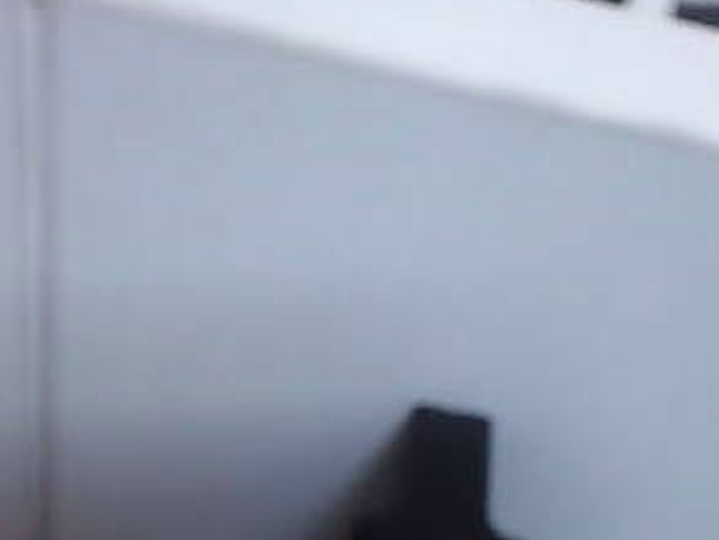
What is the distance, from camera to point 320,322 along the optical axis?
8.9cm

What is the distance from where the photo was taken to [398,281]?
8.6 centimetres

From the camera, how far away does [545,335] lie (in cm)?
8.7

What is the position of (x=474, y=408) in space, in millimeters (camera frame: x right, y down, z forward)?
(10, 12, 92)

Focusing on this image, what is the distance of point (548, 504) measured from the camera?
9.8 cm

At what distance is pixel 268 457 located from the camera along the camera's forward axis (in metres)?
0.097

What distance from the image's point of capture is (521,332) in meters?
0.087

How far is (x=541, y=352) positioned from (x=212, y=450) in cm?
3.0

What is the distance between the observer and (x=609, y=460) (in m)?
0.095

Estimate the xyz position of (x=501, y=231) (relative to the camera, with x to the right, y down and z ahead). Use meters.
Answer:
(0.011, -0.003, 0.082)

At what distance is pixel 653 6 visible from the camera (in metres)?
0.275

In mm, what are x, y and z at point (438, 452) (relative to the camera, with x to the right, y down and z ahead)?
(6, 14, 85)

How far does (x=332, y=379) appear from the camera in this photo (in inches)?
3.61

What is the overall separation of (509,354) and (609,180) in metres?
0.018
